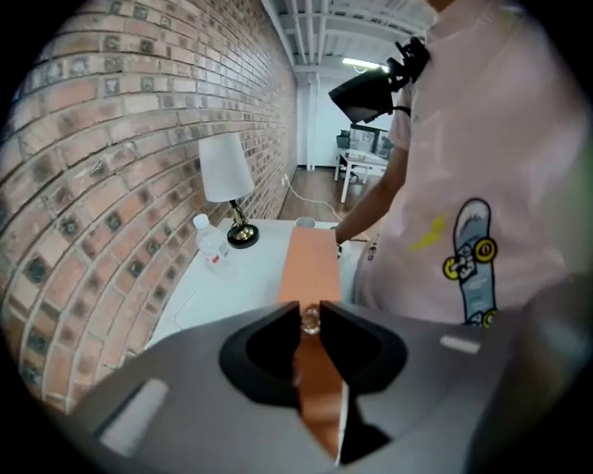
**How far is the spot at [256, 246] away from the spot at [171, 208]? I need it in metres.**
Roughly 0.317 m.

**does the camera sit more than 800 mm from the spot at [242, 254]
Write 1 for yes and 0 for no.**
0

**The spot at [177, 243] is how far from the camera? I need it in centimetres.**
38.1 cm or so.

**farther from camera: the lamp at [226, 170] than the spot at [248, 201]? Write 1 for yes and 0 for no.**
0

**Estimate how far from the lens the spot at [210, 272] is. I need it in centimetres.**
Close to 40.4 cm.

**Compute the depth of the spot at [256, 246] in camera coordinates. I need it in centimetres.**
Its depth is about 49.6 cm.

